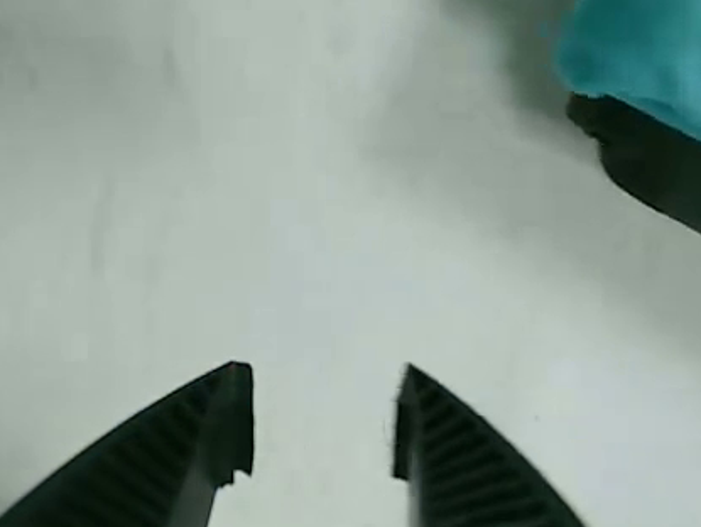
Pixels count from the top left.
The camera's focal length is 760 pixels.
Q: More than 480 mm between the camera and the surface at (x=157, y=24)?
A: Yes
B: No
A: B
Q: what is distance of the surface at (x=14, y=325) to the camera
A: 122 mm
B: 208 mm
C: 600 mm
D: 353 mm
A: B
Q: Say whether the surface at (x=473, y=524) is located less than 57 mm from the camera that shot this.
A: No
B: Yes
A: A
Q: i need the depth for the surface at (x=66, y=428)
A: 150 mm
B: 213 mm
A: B
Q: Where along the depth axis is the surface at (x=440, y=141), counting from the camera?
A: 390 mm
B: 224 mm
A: B
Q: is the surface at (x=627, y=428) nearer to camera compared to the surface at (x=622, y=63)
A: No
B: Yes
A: A
